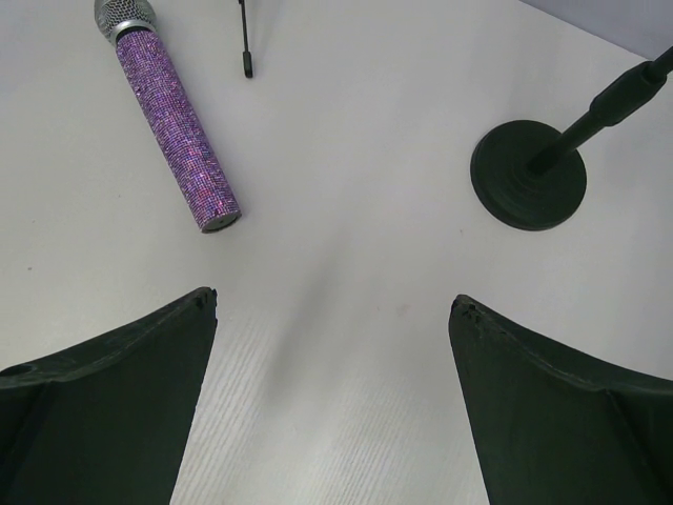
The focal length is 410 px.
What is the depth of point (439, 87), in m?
0.410
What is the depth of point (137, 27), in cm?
35.0
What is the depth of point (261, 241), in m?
0.352
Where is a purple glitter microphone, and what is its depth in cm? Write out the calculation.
Position in the image: (127, 21)
Opposite edges: (147, 120), (187, 100)
Size in the image = √((187 - 147)² + (120 - 100)²) = 45 px
Physical size ≈ 3.7 cm
Distance = focal length · physical size / size in the image = 410 · 3.7 / 45 = 33.7 cm
